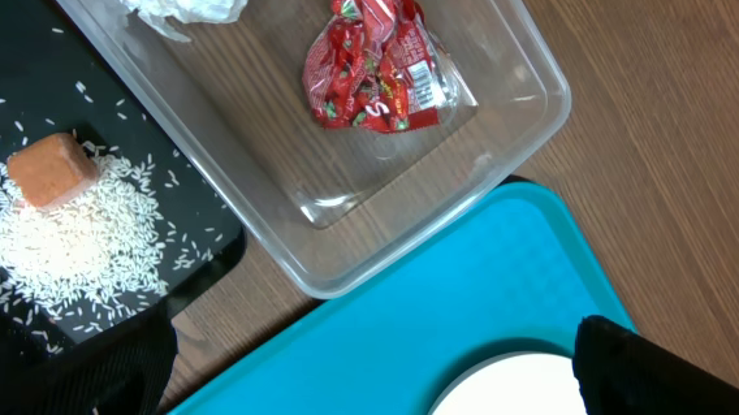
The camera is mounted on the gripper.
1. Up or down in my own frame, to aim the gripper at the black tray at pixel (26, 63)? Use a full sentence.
In the end effector's frame, pointing straight at the black tray at pixel (26, 63) requires the gripper to move up.
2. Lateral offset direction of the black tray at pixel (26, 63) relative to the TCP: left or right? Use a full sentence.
Relative to my fingers, the black tray at pixel (26, 63) is on my left.
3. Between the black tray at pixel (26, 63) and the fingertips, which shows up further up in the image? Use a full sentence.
The black tray at pixel (26, 63) is further up in the image.
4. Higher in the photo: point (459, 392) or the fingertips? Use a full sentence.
The fingertips are higher in the photo.
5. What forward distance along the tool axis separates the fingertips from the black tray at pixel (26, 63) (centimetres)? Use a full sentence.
Ignoring sideways offset, the black tray at pixel (26, 63) is ahead of the fingertips along the tool axis by 20.7 centimetres.
